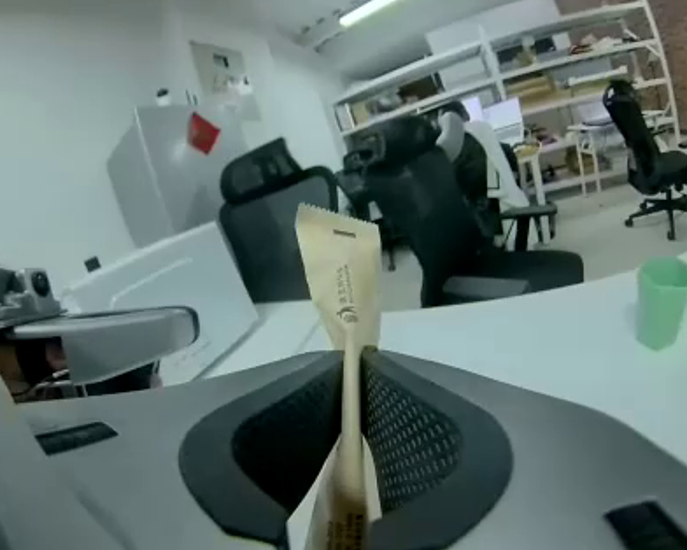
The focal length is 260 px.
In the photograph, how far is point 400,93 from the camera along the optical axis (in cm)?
471.8

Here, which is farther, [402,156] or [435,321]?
[402,156]

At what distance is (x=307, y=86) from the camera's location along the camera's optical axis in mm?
3168

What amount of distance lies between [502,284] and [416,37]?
4811 millimetres

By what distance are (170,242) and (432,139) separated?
1.178m

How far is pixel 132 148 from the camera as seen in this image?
907 millimetres

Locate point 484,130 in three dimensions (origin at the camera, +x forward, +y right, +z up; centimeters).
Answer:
(130.6, 85.6, 82.9)

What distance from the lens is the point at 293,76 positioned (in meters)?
2.878

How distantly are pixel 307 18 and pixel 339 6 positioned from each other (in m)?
0.512

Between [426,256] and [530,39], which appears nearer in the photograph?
[426,256]

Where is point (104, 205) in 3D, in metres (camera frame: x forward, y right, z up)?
(1.180, -1.382, 0.328)

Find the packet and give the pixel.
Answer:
(340,293)

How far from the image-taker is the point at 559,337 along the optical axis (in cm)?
33.7

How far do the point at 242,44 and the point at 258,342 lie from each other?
2713mm

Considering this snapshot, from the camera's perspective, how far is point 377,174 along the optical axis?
0.987 meters

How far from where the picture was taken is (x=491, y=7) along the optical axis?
2.403 meters

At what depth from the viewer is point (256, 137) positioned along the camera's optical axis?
198.6cm
